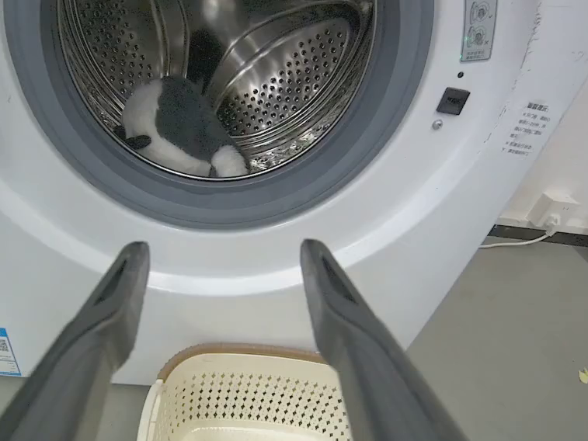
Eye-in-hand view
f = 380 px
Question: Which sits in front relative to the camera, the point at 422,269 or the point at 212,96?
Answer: The point at 422,269.

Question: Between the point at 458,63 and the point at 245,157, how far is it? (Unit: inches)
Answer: 12.8 inches.

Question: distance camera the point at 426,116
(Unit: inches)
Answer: 14.4 inches.

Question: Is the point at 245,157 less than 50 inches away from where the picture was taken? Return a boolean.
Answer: True

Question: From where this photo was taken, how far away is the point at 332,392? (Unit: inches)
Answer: 20.5 inches.

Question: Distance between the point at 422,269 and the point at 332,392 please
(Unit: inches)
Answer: 8.3 inches.

